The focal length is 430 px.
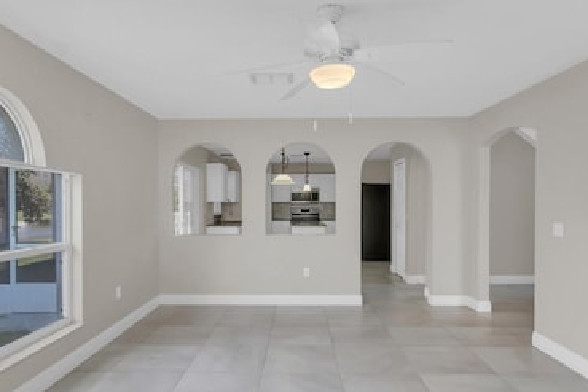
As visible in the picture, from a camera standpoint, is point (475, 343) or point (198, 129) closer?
point (475, 343)

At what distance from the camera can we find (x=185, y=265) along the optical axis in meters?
5.62

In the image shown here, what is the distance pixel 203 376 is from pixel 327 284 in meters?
2.62

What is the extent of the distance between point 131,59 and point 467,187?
425 cm

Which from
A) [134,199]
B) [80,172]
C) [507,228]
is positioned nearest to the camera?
[80,172]

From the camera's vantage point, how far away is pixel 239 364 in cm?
358

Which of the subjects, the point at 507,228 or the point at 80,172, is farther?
the point at 507,228

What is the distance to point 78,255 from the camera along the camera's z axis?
363 centimetres

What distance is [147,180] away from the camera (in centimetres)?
520

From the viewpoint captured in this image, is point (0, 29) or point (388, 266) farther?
point (388, 266)

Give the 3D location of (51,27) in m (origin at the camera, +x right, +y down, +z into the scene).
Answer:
(-1.54, -1.06, 2.72)

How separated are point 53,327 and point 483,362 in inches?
143

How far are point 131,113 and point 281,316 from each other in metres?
2.90

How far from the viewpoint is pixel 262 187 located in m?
5.57

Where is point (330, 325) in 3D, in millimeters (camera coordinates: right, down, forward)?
(403, 1463, 4725)

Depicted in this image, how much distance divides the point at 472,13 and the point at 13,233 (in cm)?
338

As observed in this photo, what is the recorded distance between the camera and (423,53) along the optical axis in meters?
3.12

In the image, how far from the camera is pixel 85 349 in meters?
3.65

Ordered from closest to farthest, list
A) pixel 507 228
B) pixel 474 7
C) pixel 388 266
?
1. pixel 474 7
2. pixel 507 228
3. pixel 388 266

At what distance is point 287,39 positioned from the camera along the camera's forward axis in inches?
113

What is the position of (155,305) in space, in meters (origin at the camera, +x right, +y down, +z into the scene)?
(-1.80, 1.42, 5.45)

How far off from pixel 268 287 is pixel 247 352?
181 cm

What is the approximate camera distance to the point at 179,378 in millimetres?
3272
